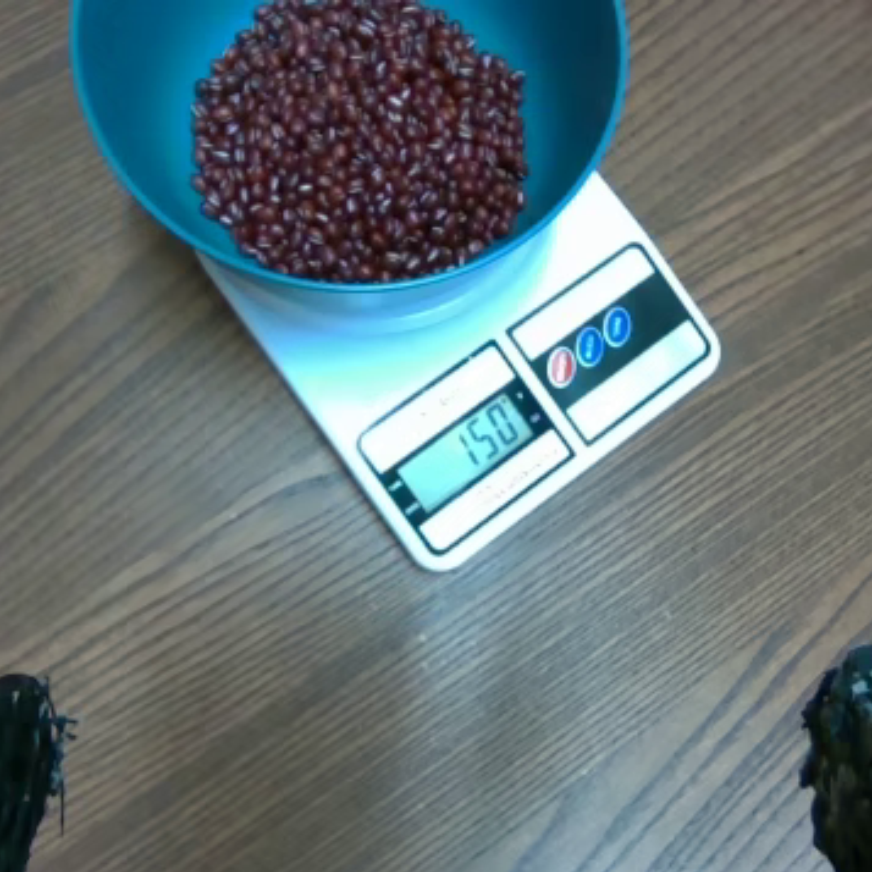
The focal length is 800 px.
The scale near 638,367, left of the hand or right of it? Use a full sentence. To bring the tool in line with the scale near 638,367, nudge it right.
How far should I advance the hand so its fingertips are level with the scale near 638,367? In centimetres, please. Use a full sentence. In the gripper's forward direction, the gap from the tips to the scale near 638,367 measures 22.6 cm.
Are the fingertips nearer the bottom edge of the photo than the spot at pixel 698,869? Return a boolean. False.
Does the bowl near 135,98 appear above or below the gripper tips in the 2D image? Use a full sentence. The bowl near 135,98 appears above the gripper tips in the 2D image.
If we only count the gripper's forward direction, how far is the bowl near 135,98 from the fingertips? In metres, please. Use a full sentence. Along where the gripper points, the separation between its tips and the bowl near 135,98 is 0.207 m.
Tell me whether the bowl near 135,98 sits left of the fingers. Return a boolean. True
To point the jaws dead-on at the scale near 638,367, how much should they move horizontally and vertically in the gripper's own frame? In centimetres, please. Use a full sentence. It's 7.8 cm to the right and 4.0 cm down in the gripper's frame.
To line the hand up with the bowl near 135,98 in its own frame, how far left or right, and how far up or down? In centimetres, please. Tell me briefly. Shift 9.9 cm to the left and 6.0 cm up.
